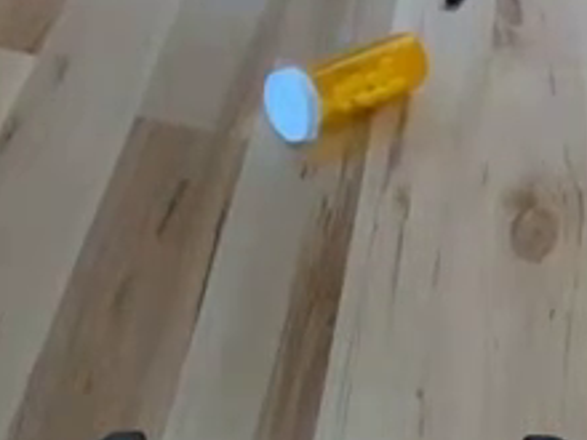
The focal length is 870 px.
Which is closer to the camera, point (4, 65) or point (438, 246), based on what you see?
point (438, 246)

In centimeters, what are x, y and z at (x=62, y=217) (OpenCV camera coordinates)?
(-7.9, -0.1, 29.6)

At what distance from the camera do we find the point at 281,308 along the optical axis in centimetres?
28.6

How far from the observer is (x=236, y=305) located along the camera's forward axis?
0.285m

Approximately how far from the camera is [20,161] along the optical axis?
0.309 metres

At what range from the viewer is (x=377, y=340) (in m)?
0.284

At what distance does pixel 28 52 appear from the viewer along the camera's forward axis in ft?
1.127

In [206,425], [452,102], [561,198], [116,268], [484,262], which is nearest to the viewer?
[206,425]

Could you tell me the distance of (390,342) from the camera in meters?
0.284

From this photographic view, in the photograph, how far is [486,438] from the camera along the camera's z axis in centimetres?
26.7

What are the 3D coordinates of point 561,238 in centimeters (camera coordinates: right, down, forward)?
(9.9, 0.7, 32.3)

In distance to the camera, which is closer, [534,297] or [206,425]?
[206,425]

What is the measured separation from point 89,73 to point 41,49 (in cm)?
2.3

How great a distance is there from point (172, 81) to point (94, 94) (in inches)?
1.21

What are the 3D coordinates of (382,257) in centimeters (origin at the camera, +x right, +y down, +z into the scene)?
(3.1, 1.4, 30.6)

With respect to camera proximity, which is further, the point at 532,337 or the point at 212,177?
the point at 212,177

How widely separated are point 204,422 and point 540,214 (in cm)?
15.4

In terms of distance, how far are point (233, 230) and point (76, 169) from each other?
2.40 inches

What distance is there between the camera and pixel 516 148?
35.0 cm

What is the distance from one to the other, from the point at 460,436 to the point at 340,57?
0.171 meters

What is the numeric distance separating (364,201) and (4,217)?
127 millimetres

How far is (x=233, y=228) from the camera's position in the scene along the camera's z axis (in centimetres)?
30.5

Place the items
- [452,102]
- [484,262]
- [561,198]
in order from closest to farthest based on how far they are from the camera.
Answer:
1. [484,262]
2. [561,198]
3. [452,102]
